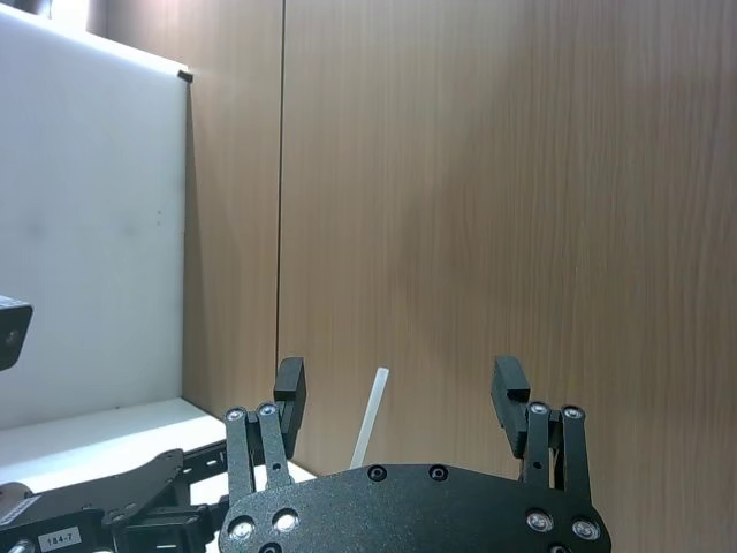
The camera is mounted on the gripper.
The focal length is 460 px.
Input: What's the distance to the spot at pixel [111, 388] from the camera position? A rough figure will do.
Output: 0.91 metres
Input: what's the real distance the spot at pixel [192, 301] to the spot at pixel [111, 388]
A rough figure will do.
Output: 0.24 metres
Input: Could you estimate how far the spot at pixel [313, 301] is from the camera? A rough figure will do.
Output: 0.66 metres
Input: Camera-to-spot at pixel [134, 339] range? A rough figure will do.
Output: 0.94 metres
